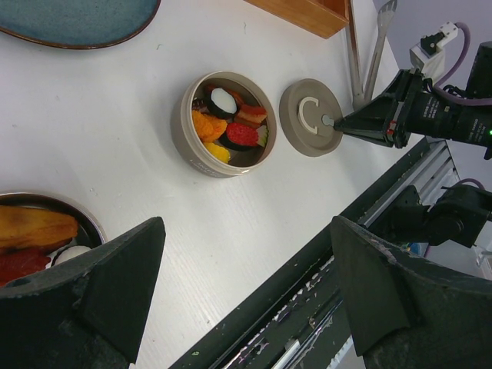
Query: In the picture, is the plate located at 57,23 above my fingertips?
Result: yes
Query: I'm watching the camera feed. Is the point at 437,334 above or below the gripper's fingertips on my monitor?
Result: below
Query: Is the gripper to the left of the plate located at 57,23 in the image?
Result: no
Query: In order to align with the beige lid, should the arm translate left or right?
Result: right
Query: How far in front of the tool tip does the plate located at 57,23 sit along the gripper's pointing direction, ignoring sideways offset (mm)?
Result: 208 millimeters
